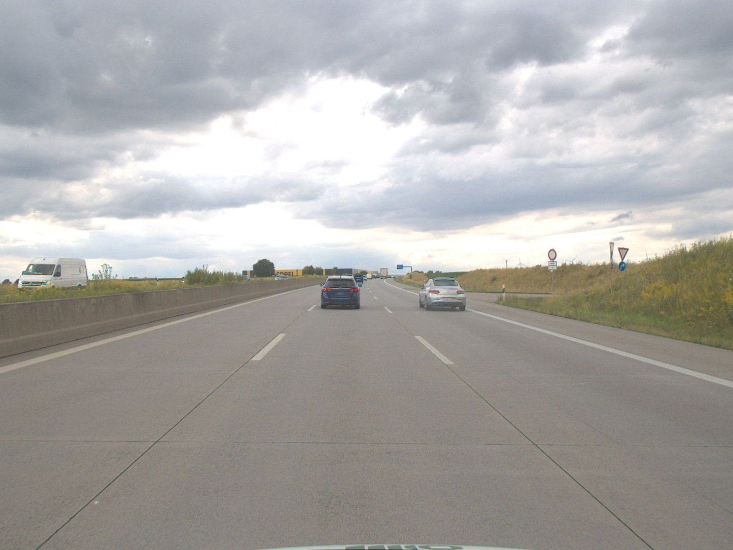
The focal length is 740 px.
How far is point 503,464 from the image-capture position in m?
6.10

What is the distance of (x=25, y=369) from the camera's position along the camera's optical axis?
1188 centimetres

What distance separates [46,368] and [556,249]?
42.8 metres

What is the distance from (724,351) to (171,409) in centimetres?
1247

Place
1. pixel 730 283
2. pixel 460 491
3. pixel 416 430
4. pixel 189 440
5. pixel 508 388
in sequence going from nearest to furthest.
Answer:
pixel 460 491, pixel 189 440, pixel 416 430, pixel 508 388, pixel 730 283

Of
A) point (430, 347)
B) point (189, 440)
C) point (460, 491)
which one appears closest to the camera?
point (460, 491)

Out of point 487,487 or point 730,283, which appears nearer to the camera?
point 487,487

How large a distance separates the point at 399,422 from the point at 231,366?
529 cm

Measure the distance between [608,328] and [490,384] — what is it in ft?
42.7

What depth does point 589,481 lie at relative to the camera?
5.57 meters

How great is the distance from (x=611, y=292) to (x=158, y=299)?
22.1 m

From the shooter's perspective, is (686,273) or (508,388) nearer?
(508,388)

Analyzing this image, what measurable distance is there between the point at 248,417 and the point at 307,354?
6.46 metres

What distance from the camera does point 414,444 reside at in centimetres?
686

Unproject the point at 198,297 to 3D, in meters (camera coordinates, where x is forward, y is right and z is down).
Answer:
(30.45, -6.92, 0.89)

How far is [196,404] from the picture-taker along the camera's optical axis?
8815 mm

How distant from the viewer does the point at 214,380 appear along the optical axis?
10.9m

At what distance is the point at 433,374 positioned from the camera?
38.2 feet

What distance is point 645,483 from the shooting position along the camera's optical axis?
18.4ft

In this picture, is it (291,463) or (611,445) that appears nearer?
(291,463)

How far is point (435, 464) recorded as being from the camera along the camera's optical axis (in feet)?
20.1

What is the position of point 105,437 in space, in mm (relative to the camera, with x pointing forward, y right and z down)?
(6908, -2441, 1449)

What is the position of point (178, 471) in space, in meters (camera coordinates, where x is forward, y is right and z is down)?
(5.76, -1.46, 1.46)
